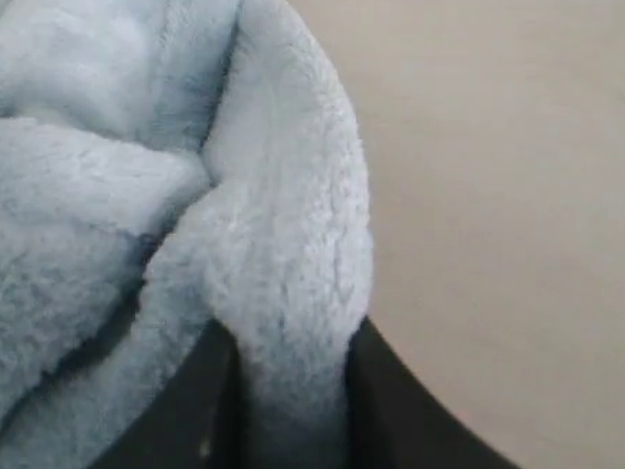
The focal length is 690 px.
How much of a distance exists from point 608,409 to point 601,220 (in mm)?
45

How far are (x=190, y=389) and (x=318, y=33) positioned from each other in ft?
0.555

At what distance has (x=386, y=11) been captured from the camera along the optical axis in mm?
220

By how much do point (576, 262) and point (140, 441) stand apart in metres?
0.133

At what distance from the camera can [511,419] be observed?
182 millimetres

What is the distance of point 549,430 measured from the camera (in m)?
0.177

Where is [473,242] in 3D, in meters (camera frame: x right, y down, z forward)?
(0.044, 0.002, 0.194)

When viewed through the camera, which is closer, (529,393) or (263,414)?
(263,414)

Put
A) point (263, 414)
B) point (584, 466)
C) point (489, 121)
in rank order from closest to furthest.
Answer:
point (263, 414) < point (584, 466) < point (489, 121)

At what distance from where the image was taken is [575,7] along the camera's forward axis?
0.616 feet

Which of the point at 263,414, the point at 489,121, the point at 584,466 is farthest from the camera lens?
the point at 489,121

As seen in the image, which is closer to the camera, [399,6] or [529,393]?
[529,393]

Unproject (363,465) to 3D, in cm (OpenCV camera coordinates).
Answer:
(0.5, 2.4, 7.5)

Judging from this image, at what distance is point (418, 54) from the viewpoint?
212mm

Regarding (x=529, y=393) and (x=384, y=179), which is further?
(x=384, y=179)

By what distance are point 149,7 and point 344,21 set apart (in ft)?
0.213

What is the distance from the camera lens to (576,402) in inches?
6.88

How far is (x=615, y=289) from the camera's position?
0.569 ft

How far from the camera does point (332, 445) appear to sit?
0.095 metres

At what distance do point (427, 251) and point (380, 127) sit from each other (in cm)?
4.2

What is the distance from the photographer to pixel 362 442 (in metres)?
0.080

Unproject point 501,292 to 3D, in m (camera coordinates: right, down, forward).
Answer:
(0.050, 0.015, 0.188)

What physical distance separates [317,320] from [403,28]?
0.443 feet
